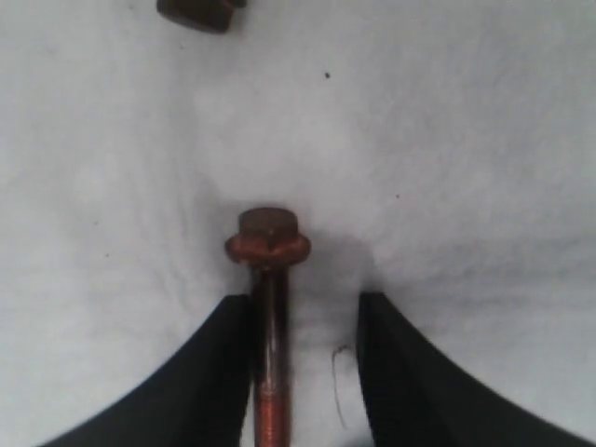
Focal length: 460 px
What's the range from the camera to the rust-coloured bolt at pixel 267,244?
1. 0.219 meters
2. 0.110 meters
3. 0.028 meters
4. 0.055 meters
2. 0.110 meters
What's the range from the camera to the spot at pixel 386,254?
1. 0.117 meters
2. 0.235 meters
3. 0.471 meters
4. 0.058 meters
1. 0.117 meters
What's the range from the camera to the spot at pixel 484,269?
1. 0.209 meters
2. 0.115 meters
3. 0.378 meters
2. 0.115 meters
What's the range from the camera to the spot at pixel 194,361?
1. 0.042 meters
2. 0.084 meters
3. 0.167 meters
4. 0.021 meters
2. 0.084 meters
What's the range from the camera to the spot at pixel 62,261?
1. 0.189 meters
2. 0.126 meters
2. 0.126 meters
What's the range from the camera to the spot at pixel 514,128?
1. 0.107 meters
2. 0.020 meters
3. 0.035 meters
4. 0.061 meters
1. 0.107 meters
